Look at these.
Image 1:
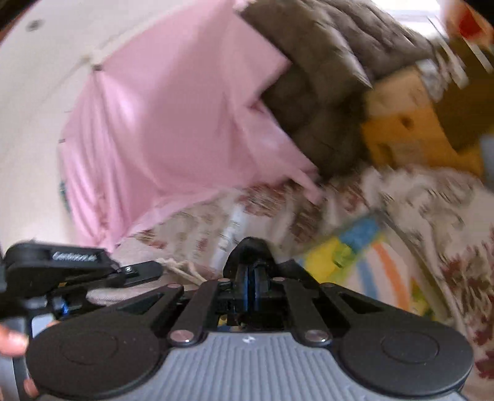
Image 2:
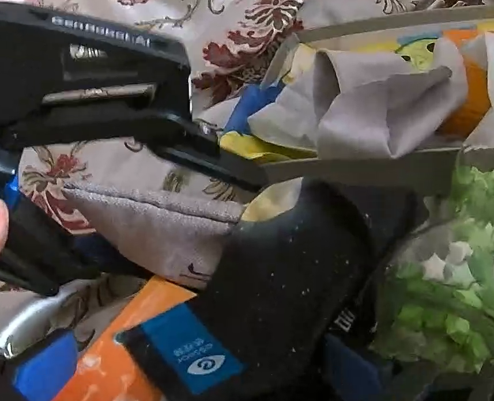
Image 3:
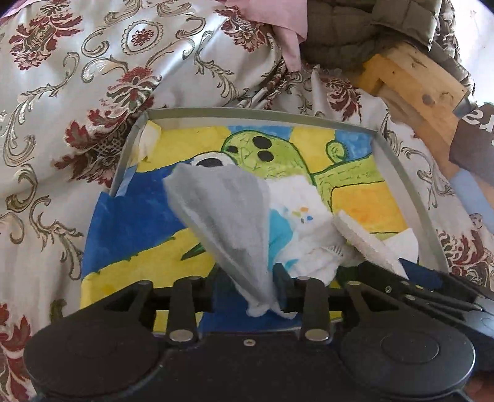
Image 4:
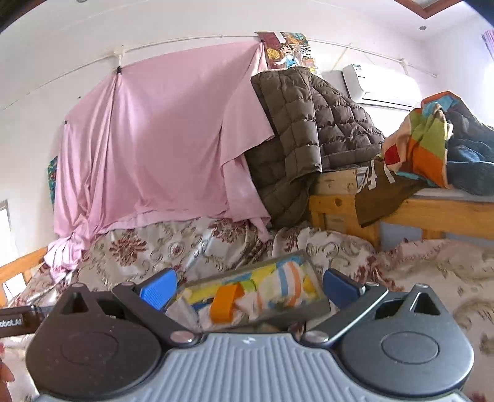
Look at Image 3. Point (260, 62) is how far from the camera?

33.0 cm.

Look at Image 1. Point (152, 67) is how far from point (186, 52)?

18.1 cm.

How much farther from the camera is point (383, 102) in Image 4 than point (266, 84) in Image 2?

103.8 cm.

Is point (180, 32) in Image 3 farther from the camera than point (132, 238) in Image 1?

No.

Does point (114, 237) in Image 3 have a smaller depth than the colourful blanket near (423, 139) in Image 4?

Yes.

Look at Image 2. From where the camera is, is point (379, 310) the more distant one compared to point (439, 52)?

No.

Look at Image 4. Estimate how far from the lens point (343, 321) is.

6.2 cm.

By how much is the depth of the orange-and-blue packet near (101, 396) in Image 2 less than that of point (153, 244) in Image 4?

58.8 cm.

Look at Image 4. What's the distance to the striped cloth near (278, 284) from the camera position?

35.4 cm.

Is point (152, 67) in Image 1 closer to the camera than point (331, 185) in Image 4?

No.

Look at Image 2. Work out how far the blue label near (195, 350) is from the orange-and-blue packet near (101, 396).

4.1 cm.

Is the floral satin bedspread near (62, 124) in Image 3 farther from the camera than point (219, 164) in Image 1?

No.

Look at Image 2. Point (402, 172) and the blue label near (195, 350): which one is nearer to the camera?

The blue label near (195, 350).

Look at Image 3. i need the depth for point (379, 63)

37.5 cm.

